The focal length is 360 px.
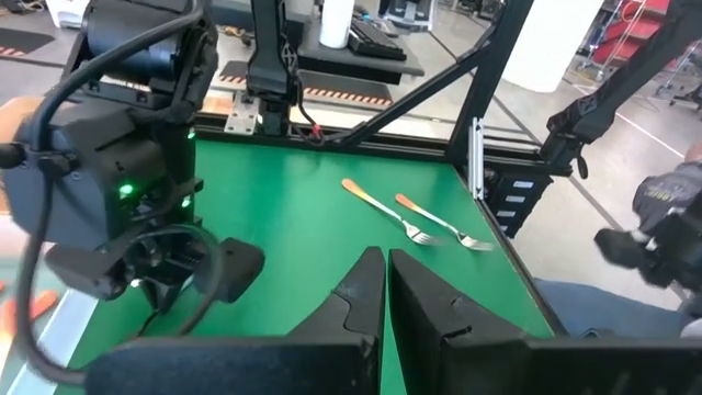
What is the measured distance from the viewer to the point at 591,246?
6.505ft

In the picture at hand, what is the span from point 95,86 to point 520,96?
4169mm

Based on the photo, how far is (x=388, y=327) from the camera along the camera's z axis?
3.66 inches

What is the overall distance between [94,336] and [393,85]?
2.949 ft

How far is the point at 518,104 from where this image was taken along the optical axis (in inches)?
139.34

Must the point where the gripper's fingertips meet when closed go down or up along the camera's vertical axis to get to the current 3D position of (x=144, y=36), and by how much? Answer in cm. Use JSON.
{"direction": "up", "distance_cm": 11.9}

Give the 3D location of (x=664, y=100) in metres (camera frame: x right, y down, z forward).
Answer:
(4.281, -1.389, 4.855)

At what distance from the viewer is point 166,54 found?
22.5 centimetres

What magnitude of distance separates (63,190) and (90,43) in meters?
0.10

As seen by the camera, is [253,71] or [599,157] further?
[599,157]

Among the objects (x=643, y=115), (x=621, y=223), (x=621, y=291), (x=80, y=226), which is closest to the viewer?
(x=80, y=226)

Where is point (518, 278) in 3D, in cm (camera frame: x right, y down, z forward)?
(23.0, 10.8, 49.6)

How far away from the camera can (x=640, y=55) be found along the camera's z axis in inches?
23.47

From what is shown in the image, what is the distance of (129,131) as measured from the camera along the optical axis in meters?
0.22

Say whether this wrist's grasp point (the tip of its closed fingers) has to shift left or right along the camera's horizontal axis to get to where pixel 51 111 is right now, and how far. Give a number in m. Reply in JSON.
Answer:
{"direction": "left", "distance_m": 0.170}

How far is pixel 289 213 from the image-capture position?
1.673 feet

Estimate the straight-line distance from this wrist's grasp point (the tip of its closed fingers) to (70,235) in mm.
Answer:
205

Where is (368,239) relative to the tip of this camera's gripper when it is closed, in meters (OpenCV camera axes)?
(0.009, 0.035, 0.388)

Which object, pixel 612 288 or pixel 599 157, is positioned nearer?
pixel 612 288

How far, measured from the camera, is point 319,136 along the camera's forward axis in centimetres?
65.0

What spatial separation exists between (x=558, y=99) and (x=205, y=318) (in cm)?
453.3

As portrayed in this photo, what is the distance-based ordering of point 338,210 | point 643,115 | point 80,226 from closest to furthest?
point 80,226, point 338,210, point 643,115

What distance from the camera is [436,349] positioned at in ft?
0.20

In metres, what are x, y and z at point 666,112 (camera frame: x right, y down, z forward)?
(3.946, -1.118, 4.443)

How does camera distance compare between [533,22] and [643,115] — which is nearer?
[533,22]

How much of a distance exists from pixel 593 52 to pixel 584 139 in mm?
5319

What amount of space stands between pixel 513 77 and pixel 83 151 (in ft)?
14.02
